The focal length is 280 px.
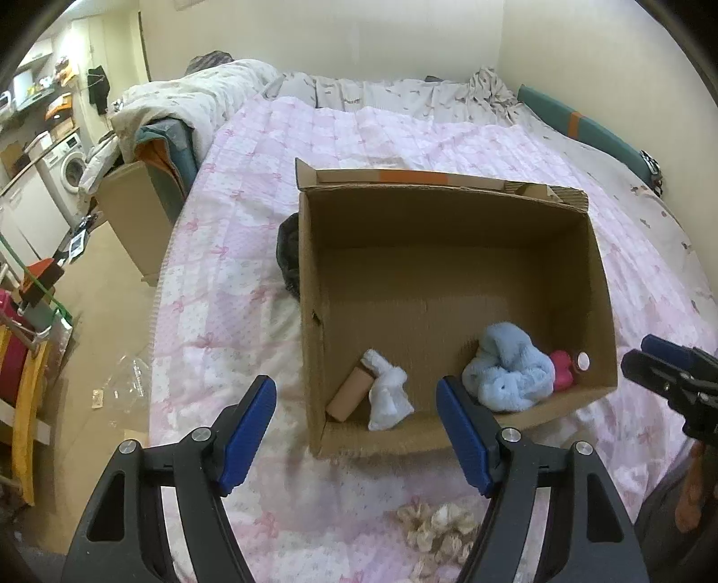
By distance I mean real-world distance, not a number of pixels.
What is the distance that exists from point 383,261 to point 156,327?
1.000 ft

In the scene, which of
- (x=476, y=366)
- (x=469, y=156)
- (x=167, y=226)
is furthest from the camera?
(x=167, y=226)

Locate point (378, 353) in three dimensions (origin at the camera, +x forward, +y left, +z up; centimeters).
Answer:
(25.9, -2.2, -4.6)

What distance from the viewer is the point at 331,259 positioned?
280mm

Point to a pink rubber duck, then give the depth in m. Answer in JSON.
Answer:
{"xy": [563, 368], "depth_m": 0.228}

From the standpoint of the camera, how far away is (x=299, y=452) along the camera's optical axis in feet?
0.689

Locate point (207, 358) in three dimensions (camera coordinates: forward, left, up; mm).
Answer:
(259, 157, -57)

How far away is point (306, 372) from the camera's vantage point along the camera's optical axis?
0.524 ft

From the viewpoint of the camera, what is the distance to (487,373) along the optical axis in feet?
0.722

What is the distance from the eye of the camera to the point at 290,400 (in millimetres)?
245

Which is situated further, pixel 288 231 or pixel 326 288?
pixel 288 231

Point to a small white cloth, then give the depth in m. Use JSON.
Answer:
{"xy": [386, 395], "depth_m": 0.218}

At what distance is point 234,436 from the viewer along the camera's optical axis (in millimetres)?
73

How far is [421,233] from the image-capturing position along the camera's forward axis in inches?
10.16

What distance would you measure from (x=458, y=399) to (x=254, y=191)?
1.432ft

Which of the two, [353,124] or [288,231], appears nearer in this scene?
[288,231]

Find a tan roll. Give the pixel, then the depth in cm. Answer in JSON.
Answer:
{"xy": [348, 395], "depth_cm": 23.9}

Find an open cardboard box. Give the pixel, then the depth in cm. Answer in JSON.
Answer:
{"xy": [449, 251], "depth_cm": 28.7}

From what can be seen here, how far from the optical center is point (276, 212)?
0.401 meters

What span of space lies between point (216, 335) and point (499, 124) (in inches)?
48.07

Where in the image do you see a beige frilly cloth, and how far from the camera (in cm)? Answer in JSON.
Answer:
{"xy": [438, 532], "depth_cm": 15.3}

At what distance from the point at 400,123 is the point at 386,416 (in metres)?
0.747

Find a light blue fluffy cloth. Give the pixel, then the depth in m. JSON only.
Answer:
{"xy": [507, 368], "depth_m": 0.219}
